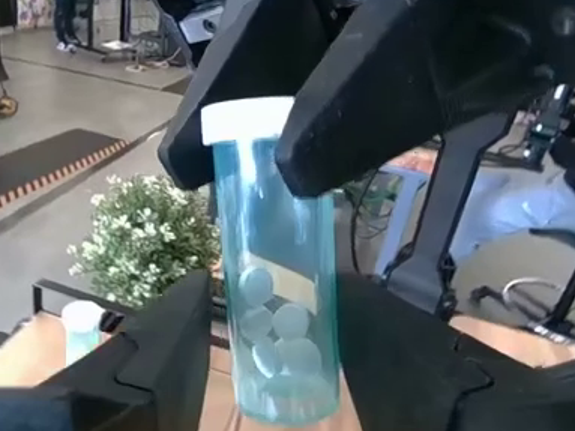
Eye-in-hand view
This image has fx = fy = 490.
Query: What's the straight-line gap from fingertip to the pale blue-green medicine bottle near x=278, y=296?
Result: about 1.0 centimeters
